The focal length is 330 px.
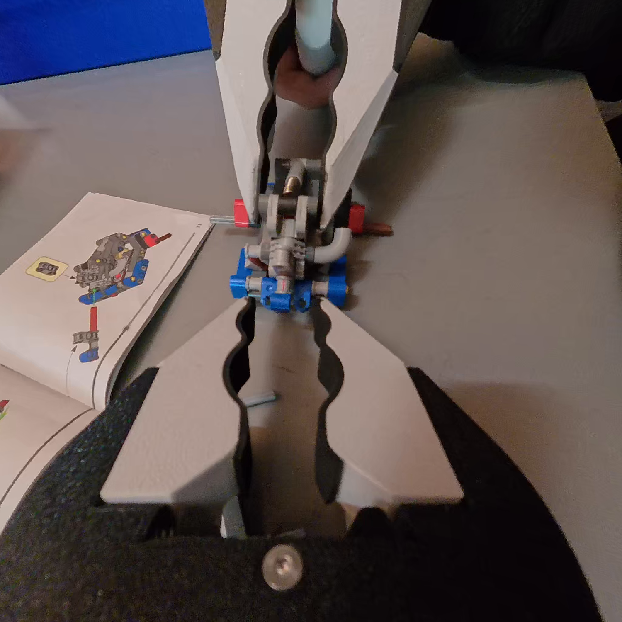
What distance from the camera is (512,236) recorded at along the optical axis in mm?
190

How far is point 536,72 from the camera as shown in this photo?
9.94 inches

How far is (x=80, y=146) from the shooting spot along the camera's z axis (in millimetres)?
266

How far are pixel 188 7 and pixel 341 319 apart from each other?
311 millimetres

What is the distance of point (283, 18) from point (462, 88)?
0.158 metres

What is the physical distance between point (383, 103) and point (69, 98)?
0.310 meters

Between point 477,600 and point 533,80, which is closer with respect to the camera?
point 477,600

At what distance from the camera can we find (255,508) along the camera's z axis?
0.446ft

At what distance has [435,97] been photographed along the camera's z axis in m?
0.249

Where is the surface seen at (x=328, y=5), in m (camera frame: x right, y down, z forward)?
(0.006, -0.137, 0.166)

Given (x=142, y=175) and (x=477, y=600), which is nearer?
(x=477, y=600)

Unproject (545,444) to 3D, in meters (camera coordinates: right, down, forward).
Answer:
(0.094, 0.056, 0.141)

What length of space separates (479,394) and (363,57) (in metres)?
0.147

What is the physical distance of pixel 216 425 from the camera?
7.4 centimetres

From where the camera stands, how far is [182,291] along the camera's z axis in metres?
0.193

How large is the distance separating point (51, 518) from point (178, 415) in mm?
29

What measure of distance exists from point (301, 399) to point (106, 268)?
143mm

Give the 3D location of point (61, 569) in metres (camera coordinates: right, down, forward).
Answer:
(-0.040, 0.041, 0.046)

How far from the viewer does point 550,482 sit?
0.134 m

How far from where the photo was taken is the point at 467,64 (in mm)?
262
